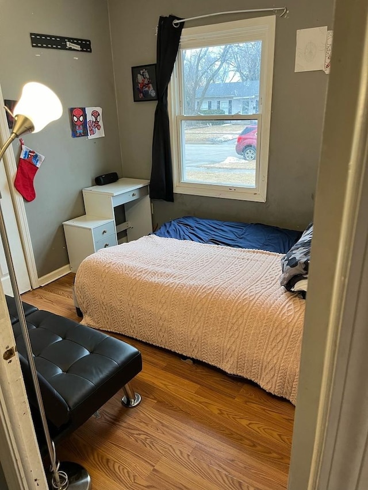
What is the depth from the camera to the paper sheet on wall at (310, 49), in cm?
267.6
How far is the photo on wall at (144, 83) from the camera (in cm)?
348.0
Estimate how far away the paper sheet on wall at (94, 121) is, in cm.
351.6
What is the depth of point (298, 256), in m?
1.885
